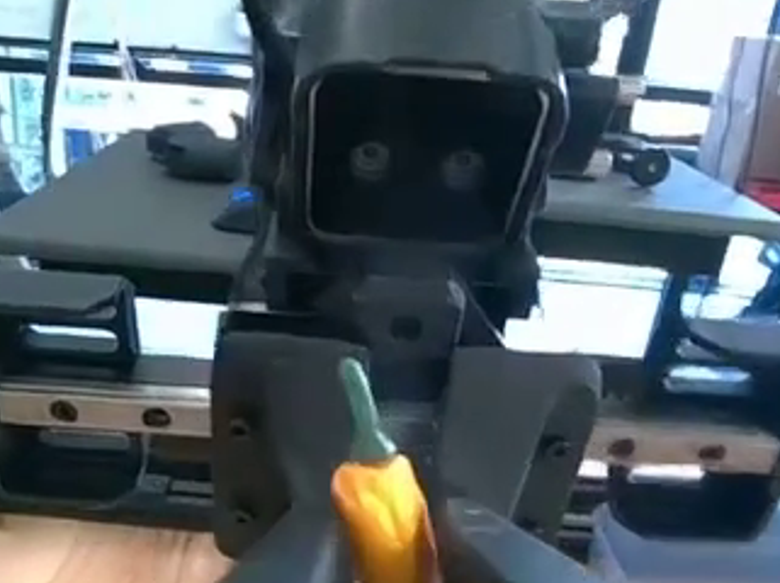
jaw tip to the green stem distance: 1.3 cm
